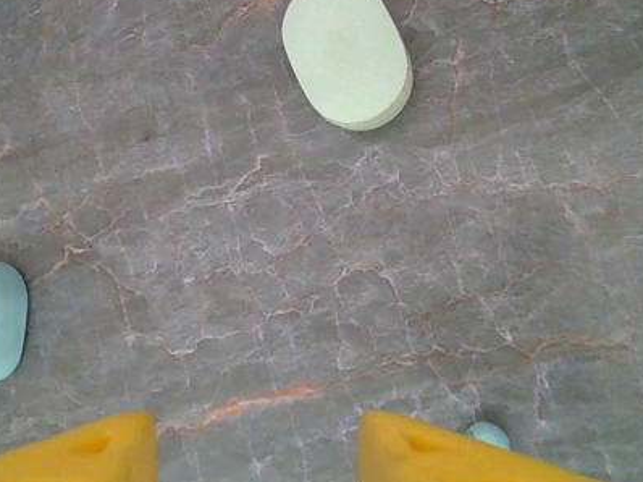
> Tell me how far into the scene the spot at pixel column 487, row 157 sits, measured from the camera. I need it in centimeters.
approx. 23.9 cm
> What's the spatial distance between the spot at pixel column 508, row 476 and the spot at pixel column 117, row 388? I need it in centimeters.
approx. 24.0 cm
> Tell me the distance from the viewpoint to the spot at pixel column 540, row 2. I need it in centimeters.
approx. 23.5 cm
> Measure the straight-line distance from the spot at pixel column 540, row 2 to the spot at pixel column 289, row 275. I need it in centimeters.
approx. 14.0 cm
> Tell me how far into the scene the spot at pixel column 508, row 476 sits, measured from the camera. I need it in centimeters.
approx. 7.5 cm
> distance camera the spot at pixel column 289, row 275
I need it in centimeters.
approx. 26.0 cm
